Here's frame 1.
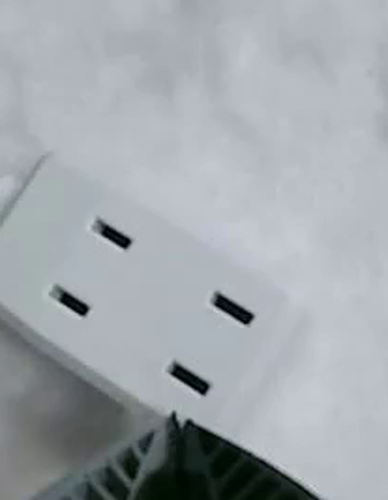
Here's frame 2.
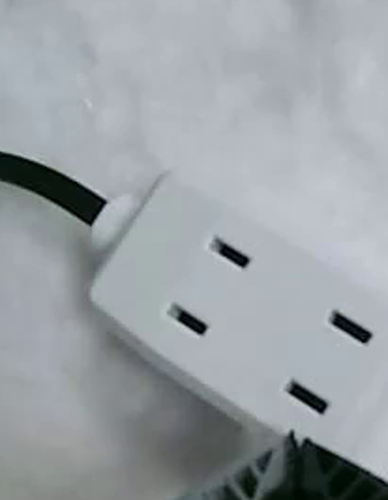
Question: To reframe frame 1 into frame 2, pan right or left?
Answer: Left.

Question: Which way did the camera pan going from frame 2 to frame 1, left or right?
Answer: Right.

